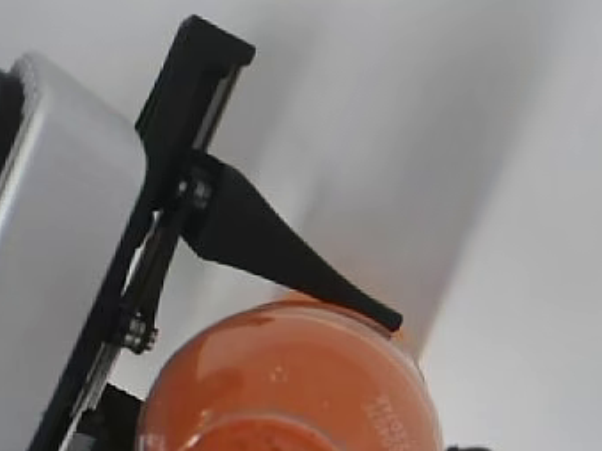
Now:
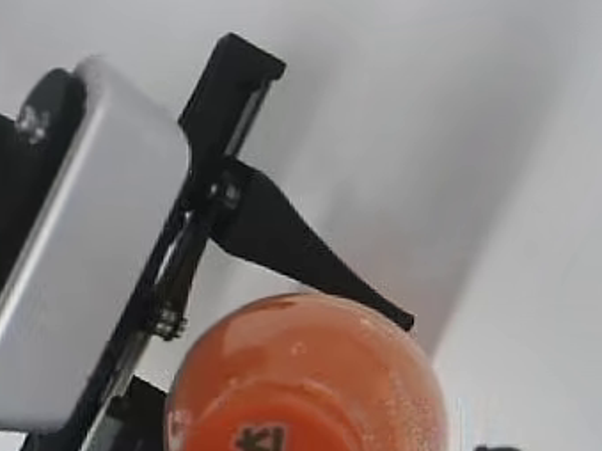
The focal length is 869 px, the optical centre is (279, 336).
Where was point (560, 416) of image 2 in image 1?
[553, 405]
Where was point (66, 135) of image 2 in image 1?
[4, 145]
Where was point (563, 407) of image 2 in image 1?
[556, 396]
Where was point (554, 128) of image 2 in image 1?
[541, 105]
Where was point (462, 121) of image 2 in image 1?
[444, 100]
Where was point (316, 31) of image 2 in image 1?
[288, 7]
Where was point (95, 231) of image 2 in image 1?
[42, 251]
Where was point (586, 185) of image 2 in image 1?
[575, 164]
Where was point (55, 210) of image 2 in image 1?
out of view
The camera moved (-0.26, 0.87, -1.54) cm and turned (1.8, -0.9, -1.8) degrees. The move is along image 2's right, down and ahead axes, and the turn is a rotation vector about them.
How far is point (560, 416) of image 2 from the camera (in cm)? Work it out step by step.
In image 1: (553, 405)
Lens distortion: small
Corrected for the turn = (553, 405) rotated by (-1.8, 0.9, 1.8) degrees = (566, 442)
Disparity in y = 442 − 416 = 26 px
Pixels from centre = 442 − 336 = 106 px
Depth = (focal length × move down − pixels from centre × move ahead) / disparity = (869 × 0.87 − 106 × (-1.54)) / 26 = (756.03 − (-163.24)) / 26 = 919.27 / 26 = 35.4 cm
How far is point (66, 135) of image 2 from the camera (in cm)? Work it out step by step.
In image 1: (4, 145)
Lens distortion: small
Corrected for the turn = (4, 145) rotated by (-1.8, 0.9, 1.8) degrees = (26, 166)
Disparity in x = 26 − 66 = -40 px
Pixels from centre = 26 − 279 = -253 px
Depth = (focal length × move right − pixels from centre × move ahead) / disparity = (869 × (-0.26) − (-253) × (-1.54)) / (-40) = (-225.94 − 389.62) / (-40) = -615.56 / (-40) = 15.4 cm
